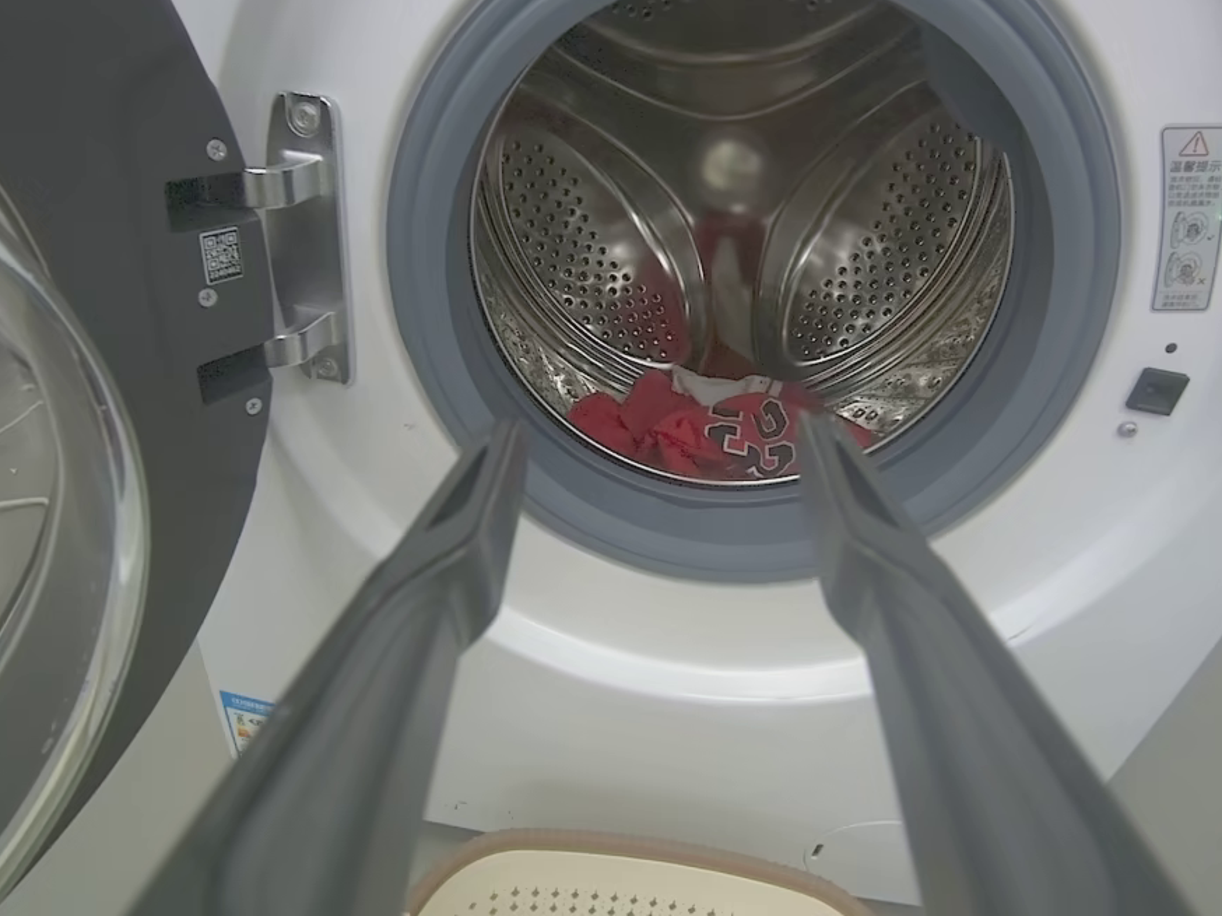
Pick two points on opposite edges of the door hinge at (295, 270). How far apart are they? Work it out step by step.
Real size ~ 12.6 cm
Opposite edges: (284, 92), (302, 370)
Size in the image = sqrt((302 - 284)**2 + (370 - 92)**2) = 279 px
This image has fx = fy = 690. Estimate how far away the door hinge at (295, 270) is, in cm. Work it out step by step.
Distance = focal length * real size / size in the image = 690 * 12.6 / 279 = 31.2 cm
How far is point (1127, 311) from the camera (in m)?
0.316
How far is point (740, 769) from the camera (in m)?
0.468
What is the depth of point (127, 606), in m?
0.197
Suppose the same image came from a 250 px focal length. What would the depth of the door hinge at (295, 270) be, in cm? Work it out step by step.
Distance = focal length * real size / size in the image = 250 * 12.6 / 279 = 11.3 cm
